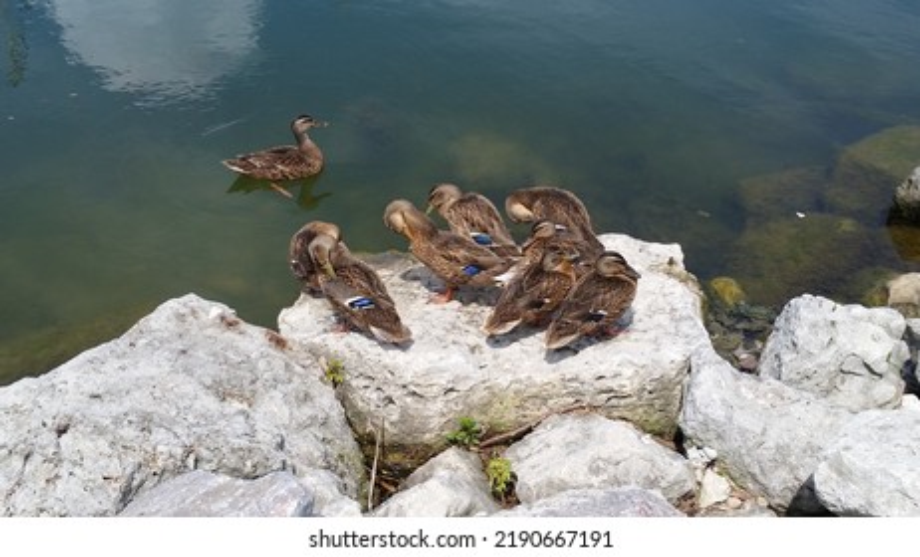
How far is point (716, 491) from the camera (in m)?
6.83
